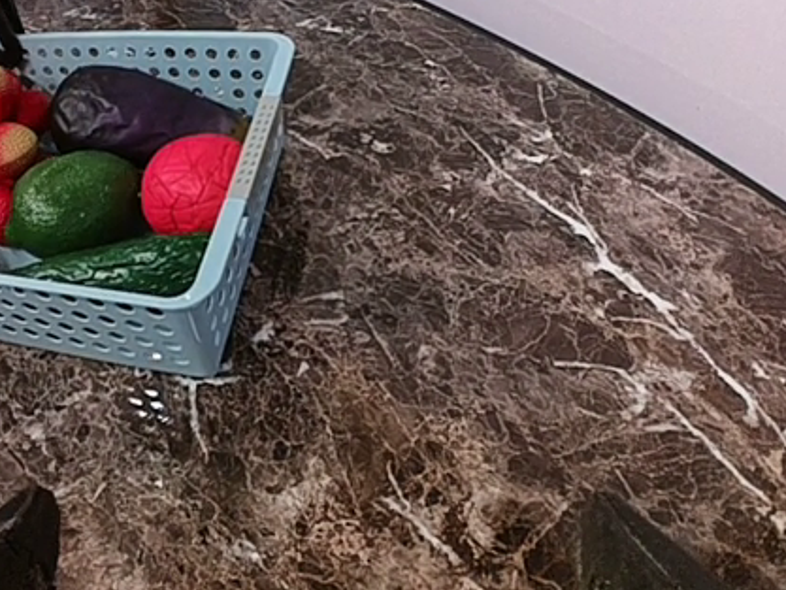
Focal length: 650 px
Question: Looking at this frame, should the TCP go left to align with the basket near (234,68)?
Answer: Yes

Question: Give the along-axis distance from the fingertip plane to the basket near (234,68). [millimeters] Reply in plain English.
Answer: The remaining forward travel before the fingers are even with the basket near (234,68) is 349 millimeters.

